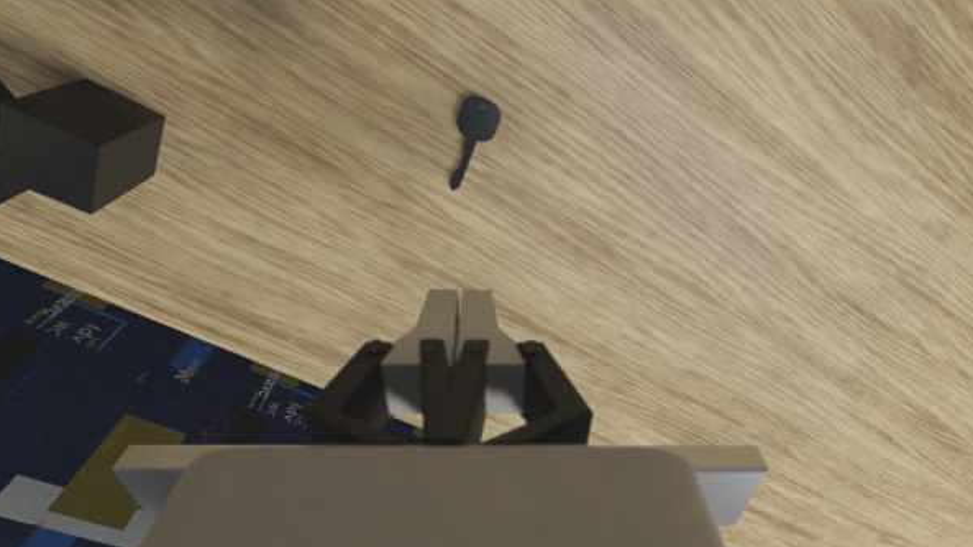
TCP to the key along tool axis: 0.116 metres
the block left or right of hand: Left
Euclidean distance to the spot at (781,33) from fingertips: 0.202 metres
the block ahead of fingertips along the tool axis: 0.075 metres
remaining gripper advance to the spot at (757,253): 0.118 metres
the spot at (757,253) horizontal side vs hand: Right
